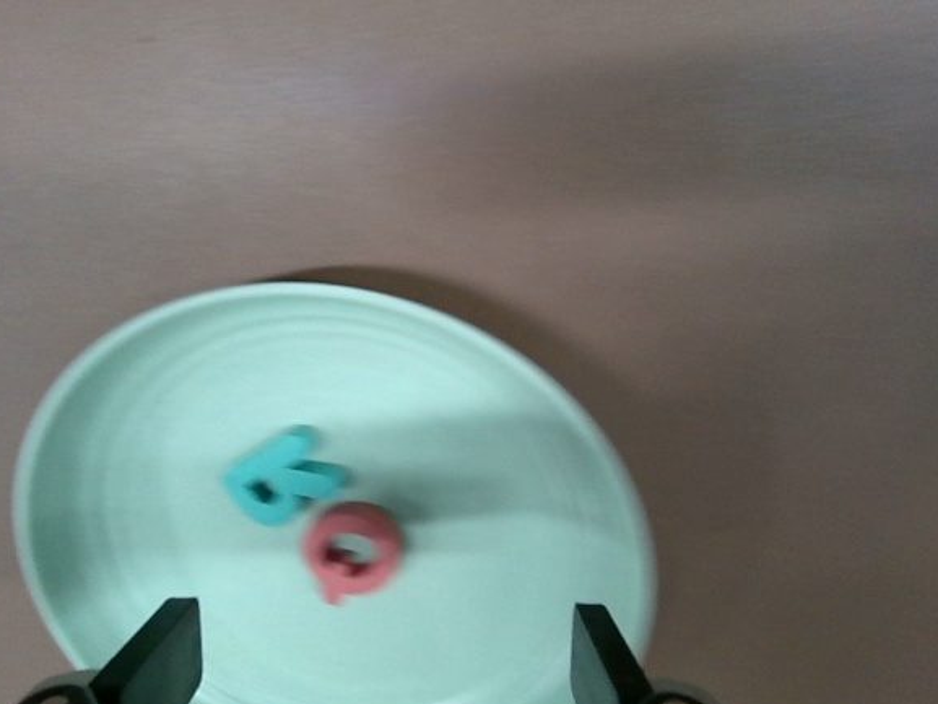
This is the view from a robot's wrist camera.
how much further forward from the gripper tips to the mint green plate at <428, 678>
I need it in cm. Roughly 6.7 centimeters.
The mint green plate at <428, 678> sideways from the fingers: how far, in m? My estimate is 0.010 meters right.
